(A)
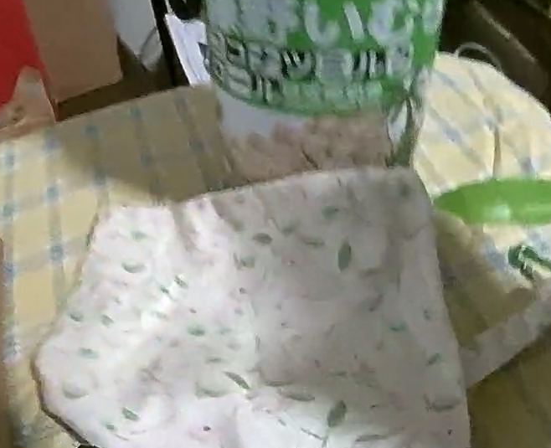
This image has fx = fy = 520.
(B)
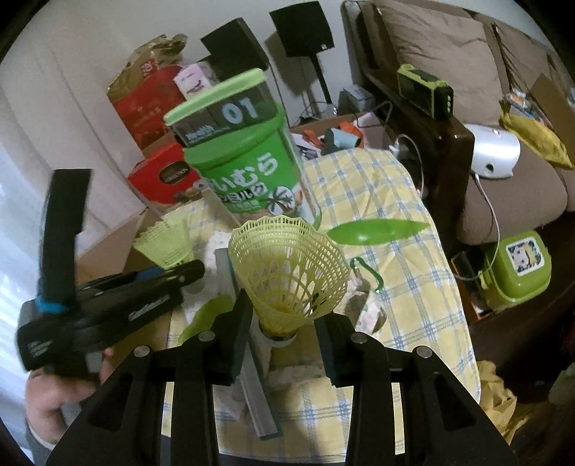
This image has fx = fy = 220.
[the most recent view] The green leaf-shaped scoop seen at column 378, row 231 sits 8.9 inches from the camera.
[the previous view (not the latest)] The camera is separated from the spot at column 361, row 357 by 7.4 inches.
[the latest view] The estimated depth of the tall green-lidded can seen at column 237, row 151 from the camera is 6.0 inches.
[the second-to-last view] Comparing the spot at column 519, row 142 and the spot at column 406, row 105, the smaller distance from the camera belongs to the spot at column 406, row 105.
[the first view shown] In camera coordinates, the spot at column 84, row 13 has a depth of 23.6 inches.
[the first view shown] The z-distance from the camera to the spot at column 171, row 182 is 11.1 inches.
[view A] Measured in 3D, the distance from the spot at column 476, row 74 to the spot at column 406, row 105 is 7.6 inches.
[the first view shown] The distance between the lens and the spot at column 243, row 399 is 6.8 inches.
